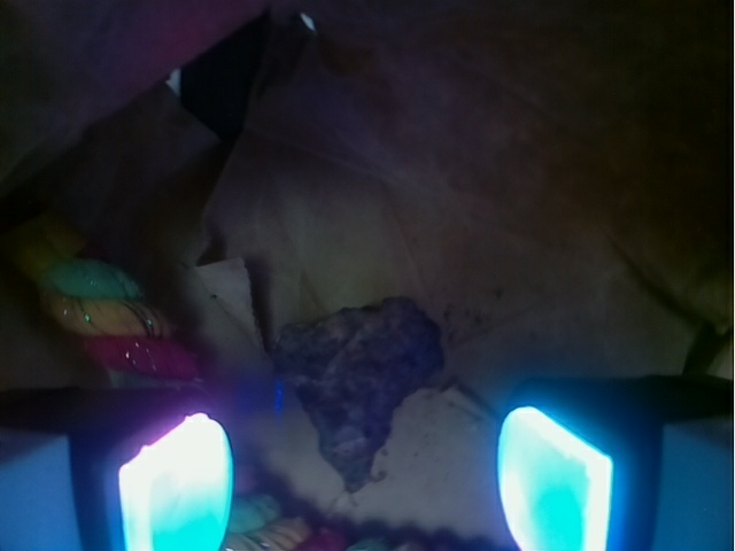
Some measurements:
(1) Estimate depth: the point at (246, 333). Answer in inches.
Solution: 3.9 inches
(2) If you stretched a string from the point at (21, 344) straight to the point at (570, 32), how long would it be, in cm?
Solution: 13.9 centimetres
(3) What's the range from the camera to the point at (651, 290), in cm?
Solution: 11.1 centimetres
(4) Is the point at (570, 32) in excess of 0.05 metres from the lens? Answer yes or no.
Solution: yes
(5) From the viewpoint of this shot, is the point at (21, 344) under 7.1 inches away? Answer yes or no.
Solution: yes
